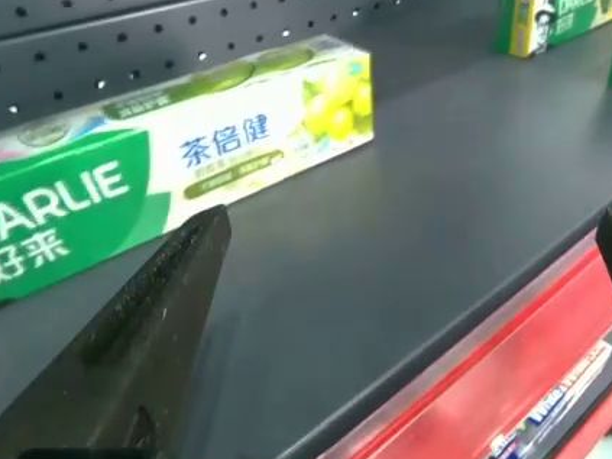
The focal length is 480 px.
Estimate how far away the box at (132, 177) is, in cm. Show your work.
True span ≈ 6.0 cm
Edges: (100, 105), (158, 234)
Apparent span = √((158 − 100)² + (234 − 105)²) = 141 px
Depth = focal length × true span / apparent span = 480 × 6.0 / 141 = 20.4 cm
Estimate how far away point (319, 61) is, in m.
0.23
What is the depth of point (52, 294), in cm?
20.1
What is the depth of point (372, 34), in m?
0.41
